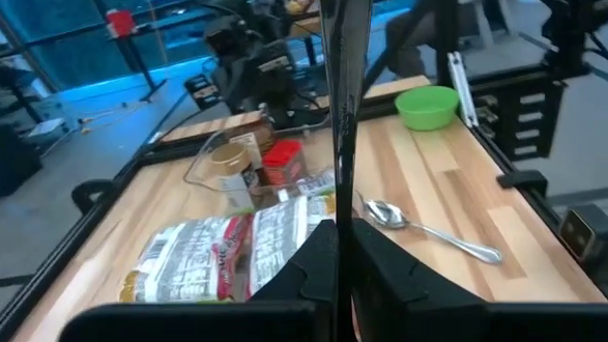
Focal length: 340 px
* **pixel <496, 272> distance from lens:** 0.37 m.
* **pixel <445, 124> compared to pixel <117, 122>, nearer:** Pixel <445, 124>.
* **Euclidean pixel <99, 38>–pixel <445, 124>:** 4.66 m.
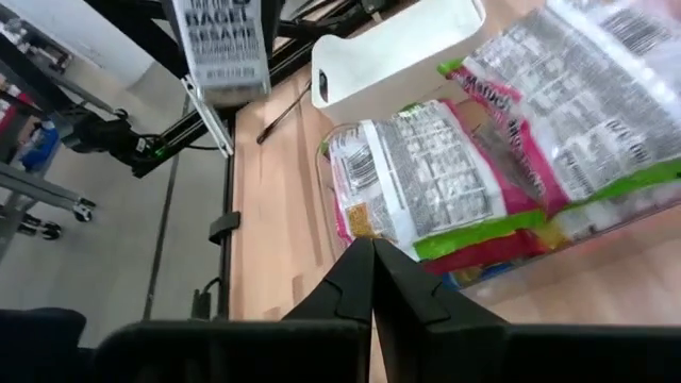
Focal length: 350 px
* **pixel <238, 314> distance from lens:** 0.41 m.
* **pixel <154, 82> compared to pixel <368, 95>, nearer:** Pixel <368, 95>.
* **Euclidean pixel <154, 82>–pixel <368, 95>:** 4.19 m.
